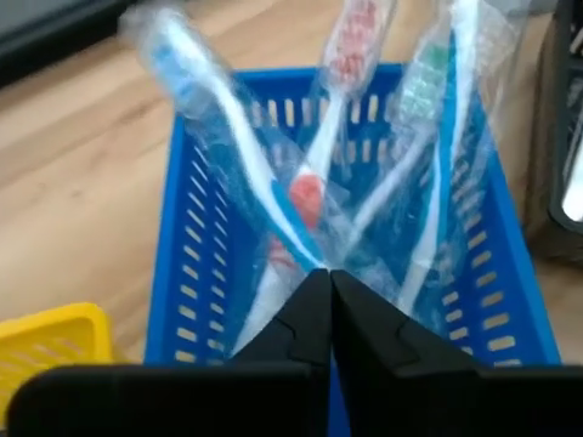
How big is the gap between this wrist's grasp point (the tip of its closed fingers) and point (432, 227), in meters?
0.044

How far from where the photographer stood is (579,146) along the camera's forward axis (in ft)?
0.619

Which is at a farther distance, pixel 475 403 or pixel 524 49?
pixel 524 49

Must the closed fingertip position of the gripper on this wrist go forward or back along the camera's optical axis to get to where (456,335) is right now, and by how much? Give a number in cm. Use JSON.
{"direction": "forward", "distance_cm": 3.3}

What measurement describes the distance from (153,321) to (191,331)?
0.76 inches

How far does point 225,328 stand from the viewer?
159mm

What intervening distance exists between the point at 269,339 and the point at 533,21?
275 mm

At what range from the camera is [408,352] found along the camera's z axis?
6.2 centimetres

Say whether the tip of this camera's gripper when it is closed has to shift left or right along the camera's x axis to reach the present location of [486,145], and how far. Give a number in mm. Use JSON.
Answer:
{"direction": "right", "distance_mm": 54}

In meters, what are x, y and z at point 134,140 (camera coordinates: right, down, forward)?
(-0.086, -0.043, 0.216)

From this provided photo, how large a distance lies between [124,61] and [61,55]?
0.128ft

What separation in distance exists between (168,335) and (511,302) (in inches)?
4.06

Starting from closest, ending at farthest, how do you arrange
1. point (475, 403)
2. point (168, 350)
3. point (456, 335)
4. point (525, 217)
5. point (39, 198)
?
point (475, 403), point (168, 350), point (456, 335), point (525, 217), point (39, 198)

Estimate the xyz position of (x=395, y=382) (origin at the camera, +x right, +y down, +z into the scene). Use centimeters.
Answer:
(1.4, 2.3, 5.4)

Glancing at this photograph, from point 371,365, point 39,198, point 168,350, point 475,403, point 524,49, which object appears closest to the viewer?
point 475,403

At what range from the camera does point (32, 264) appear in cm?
18.6

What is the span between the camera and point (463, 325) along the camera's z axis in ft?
0.454

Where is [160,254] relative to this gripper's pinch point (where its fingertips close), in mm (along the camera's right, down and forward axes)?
(-52, -9, 14)

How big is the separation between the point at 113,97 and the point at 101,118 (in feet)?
0.051

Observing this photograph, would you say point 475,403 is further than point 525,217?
No

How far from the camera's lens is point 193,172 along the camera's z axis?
0.482ft

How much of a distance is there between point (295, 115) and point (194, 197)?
2.22 inches

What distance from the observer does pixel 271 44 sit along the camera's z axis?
243 mm

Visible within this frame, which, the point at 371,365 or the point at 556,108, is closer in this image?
the point at 371,365

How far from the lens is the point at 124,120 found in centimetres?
22.2

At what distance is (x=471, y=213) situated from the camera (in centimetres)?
13.2

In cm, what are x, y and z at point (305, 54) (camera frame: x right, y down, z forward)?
(0.9, -10.0, 23.8)
